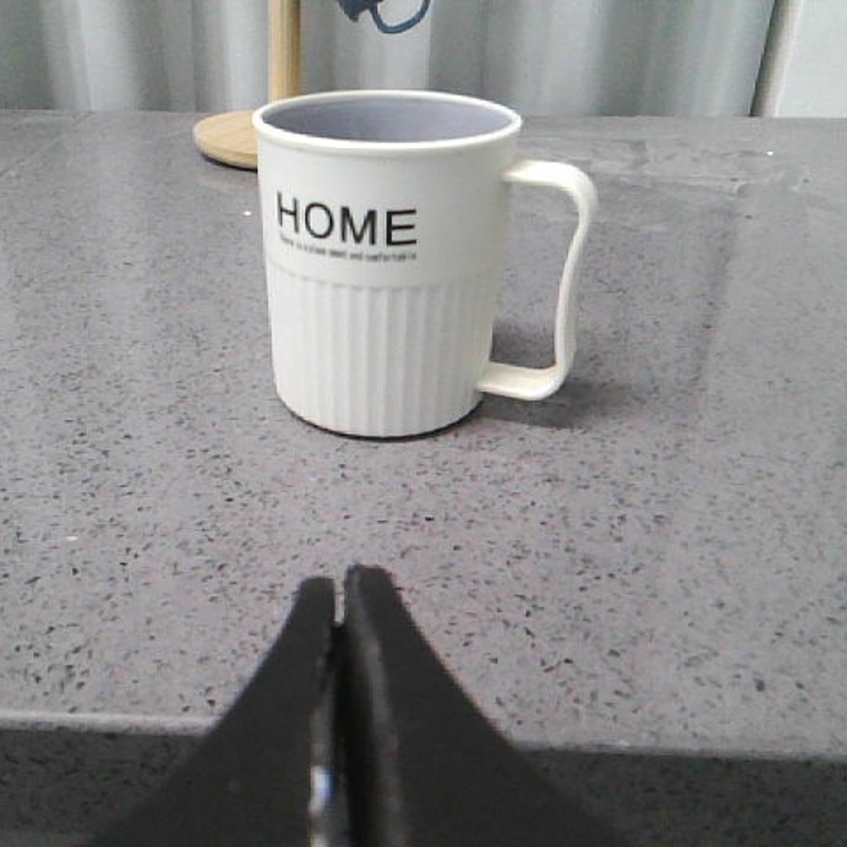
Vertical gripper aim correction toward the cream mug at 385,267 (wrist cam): Up.
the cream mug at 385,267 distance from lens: 25 centimeters.
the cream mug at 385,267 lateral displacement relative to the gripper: 1 centimeter to the right.
